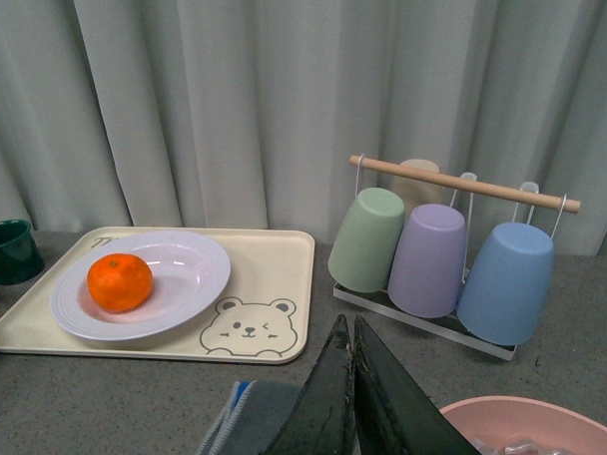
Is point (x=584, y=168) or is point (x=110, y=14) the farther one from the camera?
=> point (x=584, y=168)
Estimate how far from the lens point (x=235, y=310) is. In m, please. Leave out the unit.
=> 0.515
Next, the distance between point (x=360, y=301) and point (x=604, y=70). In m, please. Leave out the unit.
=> 0.444
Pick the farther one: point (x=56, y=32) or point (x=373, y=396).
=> point (x=56, y=32)
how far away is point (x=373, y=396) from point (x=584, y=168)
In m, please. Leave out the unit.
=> 0.653
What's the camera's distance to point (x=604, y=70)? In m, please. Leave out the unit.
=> 0.521
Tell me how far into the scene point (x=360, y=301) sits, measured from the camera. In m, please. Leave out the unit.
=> 0.516
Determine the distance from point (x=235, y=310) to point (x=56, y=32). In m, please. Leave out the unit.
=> 0.426
